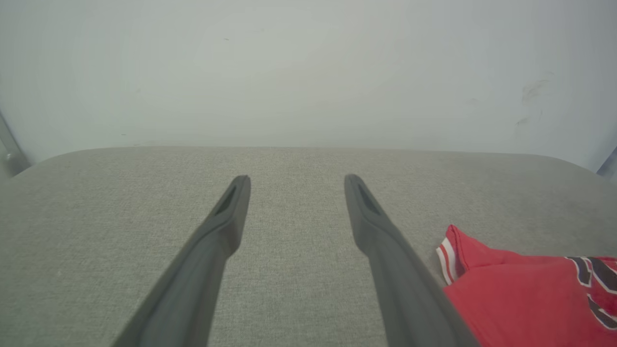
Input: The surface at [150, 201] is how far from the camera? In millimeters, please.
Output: 276
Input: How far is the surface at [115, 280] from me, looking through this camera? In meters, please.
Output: 0.193
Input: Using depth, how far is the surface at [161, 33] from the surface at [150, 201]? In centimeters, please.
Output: 39.2
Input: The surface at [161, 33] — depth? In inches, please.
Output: 18.4
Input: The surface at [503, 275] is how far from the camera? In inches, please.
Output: 7.8
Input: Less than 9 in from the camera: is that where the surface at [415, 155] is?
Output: No.
